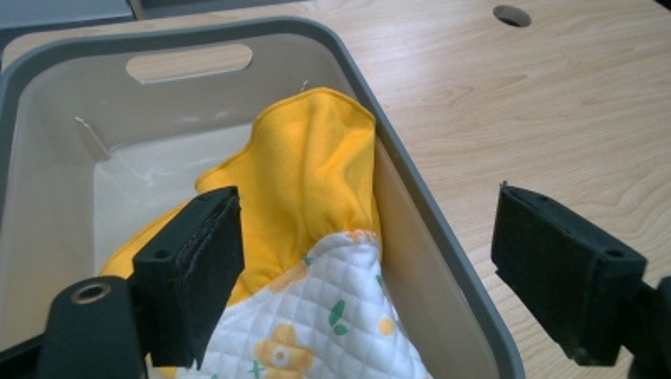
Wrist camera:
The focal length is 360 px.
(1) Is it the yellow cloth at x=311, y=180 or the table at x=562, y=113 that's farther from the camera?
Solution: table
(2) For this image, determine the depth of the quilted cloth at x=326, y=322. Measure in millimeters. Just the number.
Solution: 159
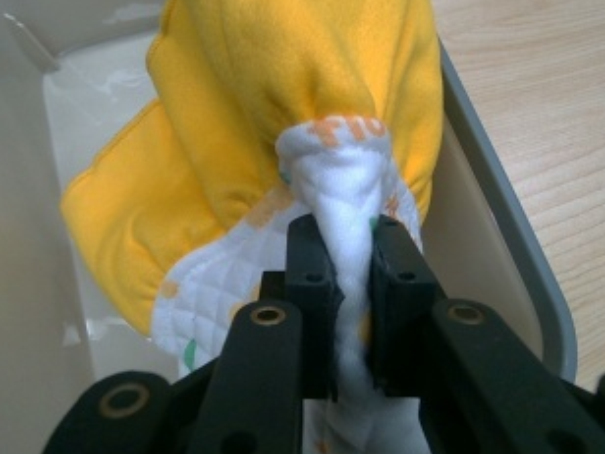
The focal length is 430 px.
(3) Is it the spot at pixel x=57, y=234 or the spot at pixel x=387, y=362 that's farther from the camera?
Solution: spot at pixel x=57, y=234
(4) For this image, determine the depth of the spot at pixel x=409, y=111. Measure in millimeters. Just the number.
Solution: 133
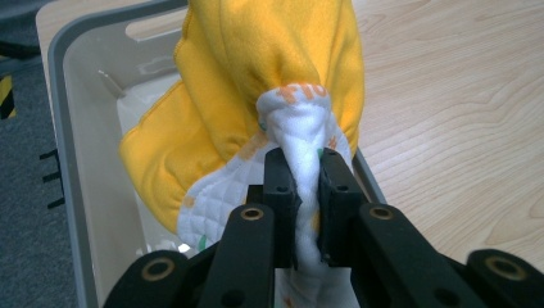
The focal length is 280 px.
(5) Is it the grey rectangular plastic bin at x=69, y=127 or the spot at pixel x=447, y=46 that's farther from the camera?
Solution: spot at pixel x=447, y=46
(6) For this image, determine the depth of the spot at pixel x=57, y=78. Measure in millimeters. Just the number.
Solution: 214
